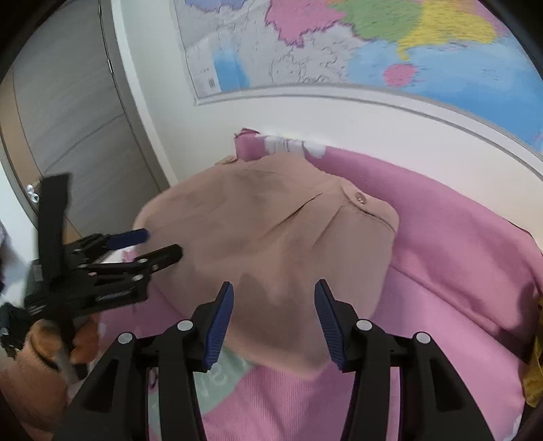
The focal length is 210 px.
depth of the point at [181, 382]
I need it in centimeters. Close to 4.6 cm.
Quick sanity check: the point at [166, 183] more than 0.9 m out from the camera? Yes.
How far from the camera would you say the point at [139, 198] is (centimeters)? Approximately 108.2 cm.
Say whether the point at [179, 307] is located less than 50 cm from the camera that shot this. Yes.
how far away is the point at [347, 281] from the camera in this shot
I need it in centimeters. The point at [347, 281] sits about 15.6 cm away.
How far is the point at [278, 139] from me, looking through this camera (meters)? The camera is 0.328 m from the point at [278, 139].
